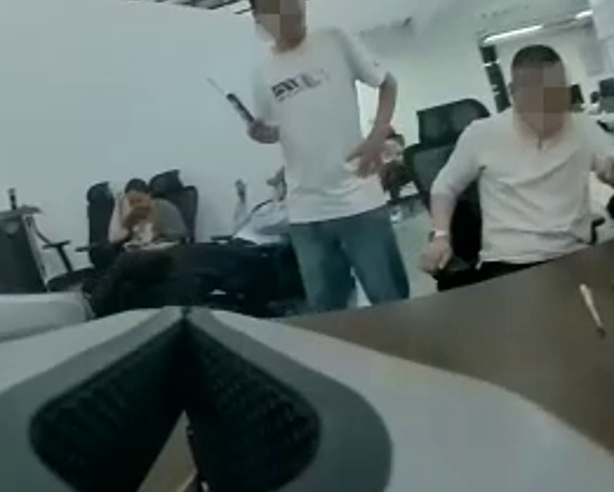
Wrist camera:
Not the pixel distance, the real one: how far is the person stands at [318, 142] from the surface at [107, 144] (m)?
2.033
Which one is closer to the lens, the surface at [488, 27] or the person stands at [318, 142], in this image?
person stands at [318, 142]
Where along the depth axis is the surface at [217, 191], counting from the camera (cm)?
256.9
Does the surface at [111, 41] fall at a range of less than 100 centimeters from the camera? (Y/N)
N
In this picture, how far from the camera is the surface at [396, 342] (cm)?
63.6
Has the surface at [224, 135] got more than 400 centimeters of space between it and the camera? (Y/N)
N
